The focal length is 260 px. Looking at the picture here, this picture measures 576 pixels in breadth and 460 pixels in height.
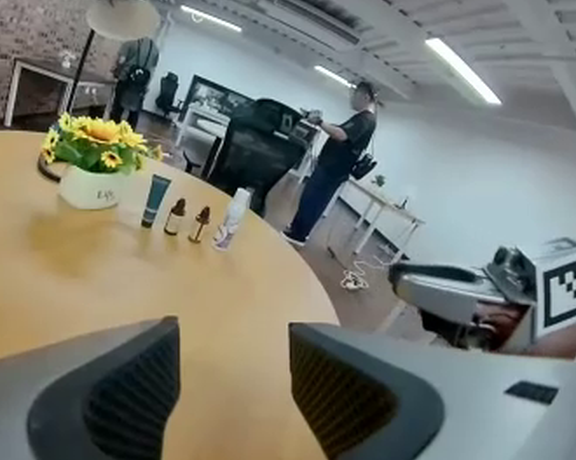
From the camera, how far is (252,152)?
135.0cm

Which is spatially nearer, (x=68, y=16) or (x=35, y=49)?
(x=35, y=49)

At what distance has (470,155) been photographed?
11.947 ft

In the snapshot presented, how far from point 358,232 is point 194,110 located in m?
3.56

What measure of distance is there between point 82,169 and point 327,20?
409.6 cm

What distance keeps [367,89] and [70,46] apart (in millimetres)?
3695

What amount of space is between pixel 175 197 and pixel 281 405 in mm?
565

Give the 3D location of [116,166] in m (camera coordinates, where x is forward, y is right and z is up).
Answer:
(0.410, -0.317, 0.113)

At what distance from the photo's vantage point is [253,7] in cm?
341.2

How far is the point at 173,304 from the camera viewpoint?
1.212 feet

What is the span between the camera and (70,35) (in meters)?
2.02

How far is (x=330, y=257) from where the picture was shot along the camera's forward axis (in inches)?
122.67

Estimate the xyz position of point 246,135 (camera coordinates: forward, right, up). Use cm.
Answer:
(128.0, -20.1, 48.8)

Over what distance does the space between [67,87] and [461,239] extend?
19.255 feet

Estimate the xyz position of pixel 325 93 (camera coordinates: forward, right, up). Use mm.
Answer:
(5017, 858, 2771)

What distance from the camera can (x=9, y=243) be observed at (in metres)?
0.25

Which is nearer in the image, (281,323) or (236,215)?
(281,323)

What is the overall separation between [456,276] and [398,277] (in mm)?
79

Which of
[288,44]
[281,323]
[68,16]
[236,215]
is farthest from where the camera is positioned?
[288,44]

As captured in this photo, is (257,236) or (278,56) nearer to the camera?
(257,236)

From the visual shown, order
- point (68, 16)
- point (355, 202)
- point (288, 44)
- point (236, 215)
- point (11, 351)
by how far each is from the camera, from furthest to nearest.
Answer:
point (355, 202), point (288, 44), point (68, 16), point (236, 215), point (11, 351)

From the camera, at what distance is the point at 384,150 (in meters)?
5.21

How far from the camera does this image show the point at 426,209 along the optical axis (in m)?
4.22
